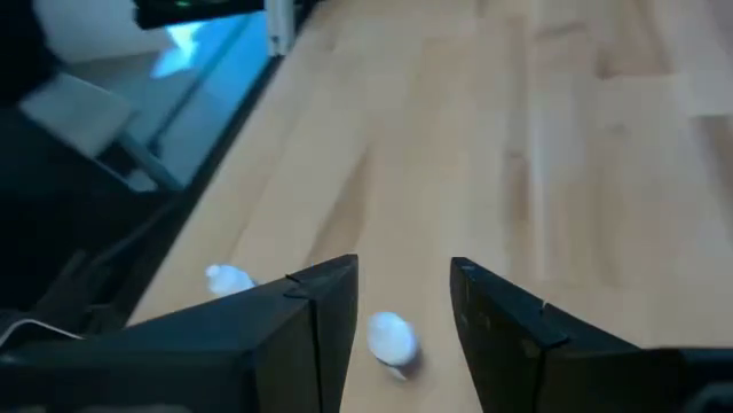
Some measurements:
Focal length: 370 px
Q1. Give me the depth of the white-capped bottle @ (x=391, y=340). Tell me briefly.
A1. About 140 millimetres from the camera.

Q2. Depth-wise, the point at (x=528, y=395) or the point at (x=541, y=54): which comes first? Tell me briefly.
A2. The point at (x=528, y=395), by the look of it.

Q3. Looking at this photo, what's the depth of the point at (x=485, y=257)? Tell me briefly.
A3. It's 191 millimetres away.

Q4. What's the distance from my viewpoint to the point at (x=108, y=118)? Tell me briefly.
A4. 497 millimetres.

Q5. The point at (x=633, y=156) is how far from the white-capped bottle @ (x=391, y=340)? Tell me briefly.
A5. About 171 millimetres, straight-line.

Q6. From the camera's point of view, how much farther is the point at (x=274, y=99) than the point at (x=633, y=156)? Tell me briefly.
A6. 126 millimetres behind.

Q7. What's the range from the camera to the point at (x=538, y=140)? Tell me briefly.
A7. I'd say 229 millimetres.

